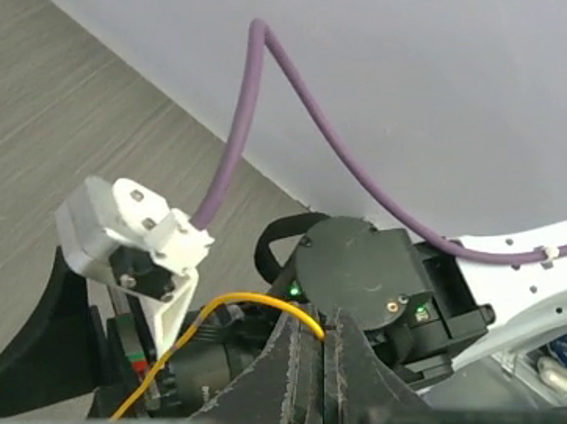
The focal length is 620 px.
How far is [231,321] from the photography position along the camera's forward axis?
1.001 feet

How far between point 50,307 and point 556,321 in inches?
14.45

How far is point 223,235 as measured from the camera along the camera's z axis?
0.722 metres

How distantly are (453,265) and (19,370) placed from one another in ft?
0.805

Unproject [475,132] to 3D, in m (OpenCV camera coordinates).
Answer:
(0.224, -0.093, 0.706)

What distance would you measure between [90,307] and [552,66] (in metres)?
0.530

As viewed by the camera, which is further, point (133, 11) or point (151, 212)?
point (133, 11)

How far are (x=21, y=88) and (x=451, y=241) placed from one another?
520mm

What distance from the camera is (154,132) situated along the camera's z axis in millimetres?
756

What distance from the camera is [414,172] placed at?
0.768 m

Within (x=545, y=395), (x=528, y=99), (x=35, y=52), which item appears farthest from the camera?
(x=545, y=395)

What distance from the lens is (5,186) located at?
0.613 meters

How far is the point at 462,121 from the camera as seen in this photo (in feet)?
2.311

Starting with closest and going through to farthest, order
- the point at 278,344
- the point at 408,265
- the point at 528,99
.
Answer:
the point at 278,344, the point at 408,265, the point at 528,99

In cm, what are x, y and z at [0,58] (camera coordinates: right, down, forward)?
(-30.4, -16.5, 69.5)

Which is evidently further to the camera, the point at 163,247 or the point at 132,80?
the point at 132,80

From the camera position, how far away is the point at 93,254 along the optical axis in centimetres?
23.6

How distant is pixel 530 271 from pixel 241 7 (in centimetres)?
49.8

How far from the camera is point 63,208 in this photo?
0.847ft

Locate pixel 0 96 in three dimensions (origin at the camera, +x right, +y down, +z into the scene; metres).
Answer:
(-0.293, -0.120, 0.669)

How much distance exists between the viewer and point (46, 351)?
0.323 meters

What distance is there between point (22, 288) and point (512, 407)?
0.643 meters
